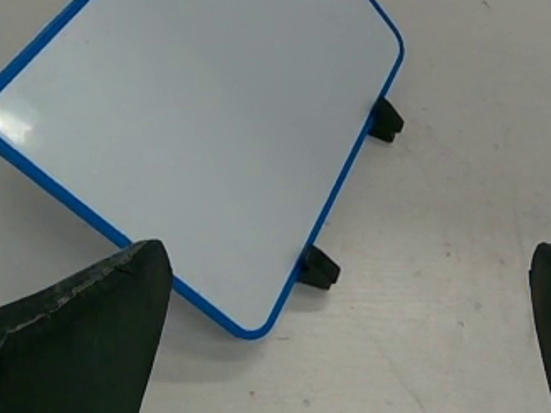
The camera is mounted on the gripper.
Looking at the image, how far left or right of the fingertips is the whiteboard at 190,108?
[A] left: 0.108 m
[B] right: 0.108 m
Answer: A
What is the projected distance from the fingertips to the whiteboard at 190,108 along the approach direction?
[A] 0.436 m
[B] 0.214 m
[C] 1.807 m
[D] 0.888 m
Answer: B
